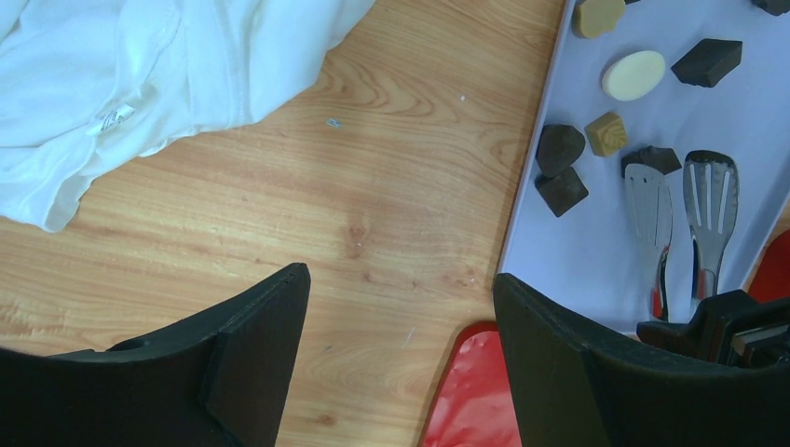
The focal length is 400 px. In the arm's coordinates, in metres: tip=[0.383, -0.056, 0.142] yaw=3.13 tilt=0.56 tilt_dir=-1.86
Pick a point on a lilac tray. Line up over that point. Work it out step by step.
Lilac tray: pixel (568, 253)
Where the gripper would land: (370, 192)
Gap right in the image ~ 0.154 m
Gap up in the image ~ -0.053 m
Image right, in the arm's axes = (cos(yaw), sin(yaw)) = (cos(3.13), sin(3.13)) = (-1.000, 0.012)
Image up, in the arm's axes = (-sin(yaw), cos(yaw)) = (-0.012, -1.000)
Move = gap right * image right + gap up * image up = 0.154 * (-1.000, 0.012) + (-0.053) * (-0.012, -1.000) = (-0.153, 0.055) m
New position = tip + move = (0.383, -0.056) + (-0.153, 0.055) = (0.230, -0.001) m
Distance to move = sqrt((-0.153)**2 + 0.055**2) = 0.163 m
Lined up before moving (within 0.02 m)? 0.163 >= 0.02, so no
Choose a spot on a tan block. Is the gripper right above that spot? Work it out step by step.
Tan block: pixel (607, 135)
Where the gripper would land: (370, 192)
Gap right in the image ~ 0.155 m
Gap up in the image ~ 0.040 m
Image right, in the arm's axes = (cos(yaw), sin(yaw)) = (cos(3.13), sin(3.13)) = (-1.000, 0.012)
Image up, in the arm's axes = (-sin(yaw), cos(yaw)) = (-0.012, -1.000)
Move = gap right * image right + gap up * image up = 0.155 * (-1.000, 0.012) + 0.040 * (-0.012, -1.000) = (-0.155, -0.038) m
New position = tip + move = (0.383, -0.056) + (-0.155, -0.038) = (0.228, -0.094) m
Distance to move = sqrt((-0.155)**2 + (-0.038)**2) = 0.160 m
Lined up (within 0.02 m)? 0.160 >= 0.02, so no
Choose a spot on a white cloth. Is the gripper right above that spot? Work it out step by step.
White cloth: pixel (132, 74)
Where the gripper would land: (370, 192)
Gap right in the image ~ -0.110 m
Gap up in the image ~ 0.071 m
Image right, in the arm's axes = (cos(yaw), sin(yaw)) = (cos(3.13), sin(3.13)) = (-1.000, 0.012)
Image up, in the arm's axes = (-sin(yaw), cos(yaw)) = (-0.012, -1.000)
Move = gap right * image right + gap up * image up = -0.110 * (-1.000, 0.012) + 0.071 * (-0.012, -1.000) = (0.109, -0.072) m
New position = tip + move = (0.383, -0.056) + (0.109, -0.072) = (0.492, -0.128) m
Distance to move = sqrt(0.109**2 + (-0.072)**2) = 0.131 m
Lined up (within 0.02 m)? 0.131 >= 0.02, so no
